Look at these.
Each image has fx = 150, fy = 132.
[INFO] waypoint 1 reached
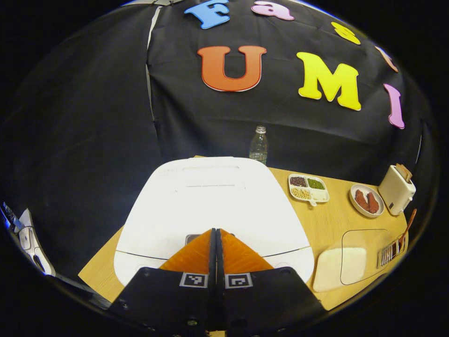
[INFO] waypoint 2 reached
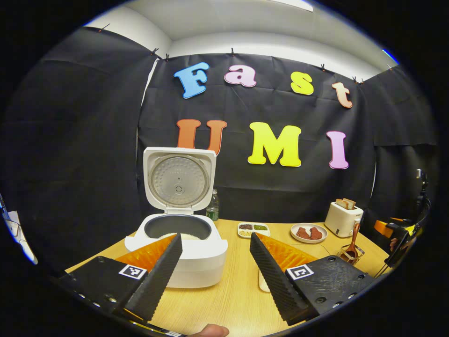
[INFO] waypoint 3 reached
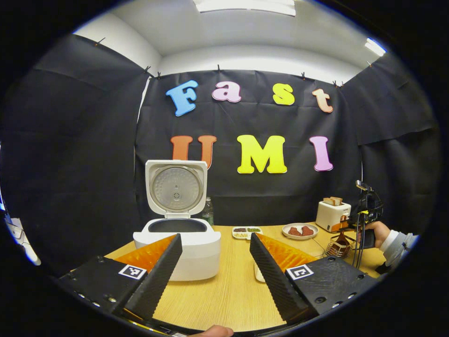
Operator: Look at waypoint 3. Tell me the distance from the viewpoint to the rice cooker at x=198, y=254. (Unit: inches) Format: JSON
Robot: {"answer_in": 11.0}
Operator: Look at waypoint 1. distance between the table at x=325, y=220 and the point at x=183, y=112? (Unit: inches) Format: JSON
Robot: {"answer_in": 28.9}
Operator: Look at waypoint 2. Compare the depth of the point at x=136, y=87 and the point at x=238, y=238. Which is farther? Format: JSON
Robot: {"answer": "point at x=136, y=87"}
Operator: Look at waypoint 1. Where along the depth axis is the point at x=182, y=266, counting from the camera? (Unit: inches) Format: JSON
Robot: {"answer_in": 3.1}
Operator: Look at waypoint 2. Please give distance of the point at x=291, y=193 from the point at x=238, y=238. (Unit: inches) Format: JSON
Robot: {"answer_in": 18.1}
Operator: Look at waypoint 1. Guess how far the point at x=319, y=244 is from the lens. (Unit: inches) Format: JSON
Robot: {"answer_in": 10.5}
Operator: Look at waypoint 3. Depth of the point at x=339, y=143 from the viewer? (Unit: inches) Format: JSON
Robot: {"answer_in": 32.5}
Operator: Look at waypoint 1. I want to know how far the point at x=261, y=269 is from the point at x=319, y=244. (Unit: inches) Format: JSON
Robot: {"answer_in": 12.3}
